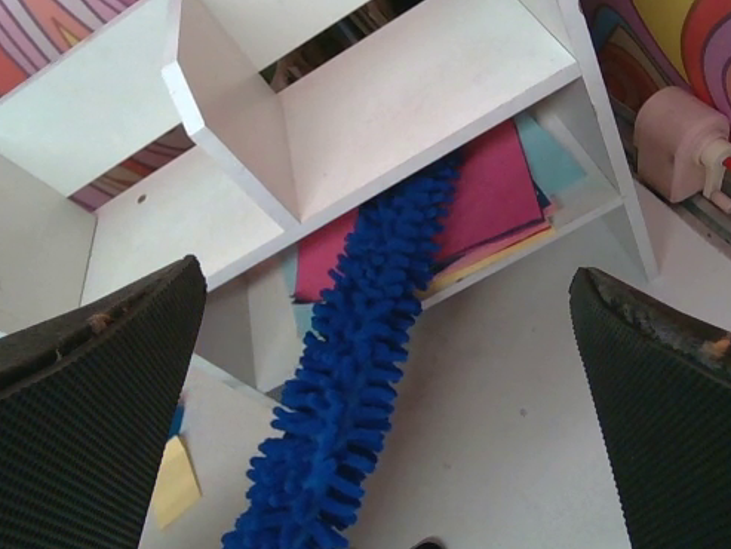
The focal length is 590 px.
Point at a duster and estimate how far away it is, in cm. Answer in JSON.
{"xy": [358, 380], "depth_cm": 36.4}
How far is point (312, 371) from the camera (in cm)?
37.7
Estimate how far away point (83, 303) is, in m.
0.41
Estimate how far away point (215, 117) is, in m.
0.31
